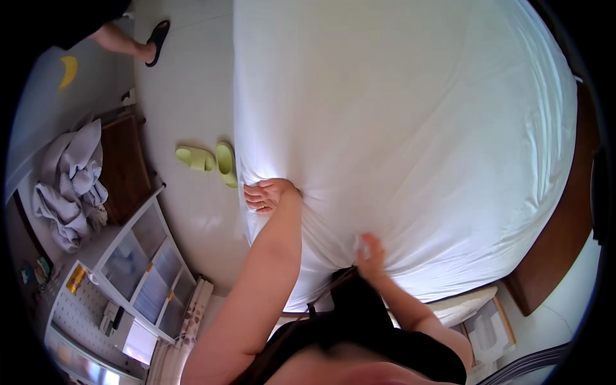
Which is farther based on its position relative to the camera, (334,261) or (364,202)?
(334,261)

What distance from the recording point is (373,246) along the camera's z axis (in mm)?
498

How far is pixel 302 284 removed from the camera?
0.680 m

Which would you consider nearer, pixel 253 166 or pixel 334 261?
pixel 253 166

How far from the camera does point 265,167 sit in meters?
0.439

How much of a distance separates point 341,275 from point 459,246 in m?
0.501

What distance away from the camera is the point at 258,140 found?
389mm

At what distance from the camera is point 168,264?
1.136m

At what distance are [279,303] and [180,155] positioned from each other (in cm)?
98.7

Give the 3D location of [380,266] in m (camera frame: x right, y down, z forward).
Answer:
(0.207, 0.186, 0.487)

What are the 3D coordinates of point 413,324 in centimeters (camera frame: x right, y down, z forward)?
(26.8, 31.0, 35.1)

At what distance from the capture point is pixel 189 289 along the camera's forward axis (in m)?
1.513

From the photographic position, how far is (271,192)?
0.500 metres

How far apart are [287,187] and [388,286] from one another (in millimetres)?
374

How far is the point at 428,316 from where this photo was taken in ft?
1.141

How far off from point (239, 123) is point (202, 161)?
679 mm

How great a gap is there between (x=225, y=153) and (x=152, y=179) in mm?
594

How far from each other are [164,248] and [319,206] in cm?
124.4

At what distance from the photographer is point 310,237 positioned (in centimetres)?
55.4

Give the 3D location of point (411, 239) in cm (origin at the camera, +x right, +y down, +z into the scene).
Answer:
(33.3, 12.8, 53.8)
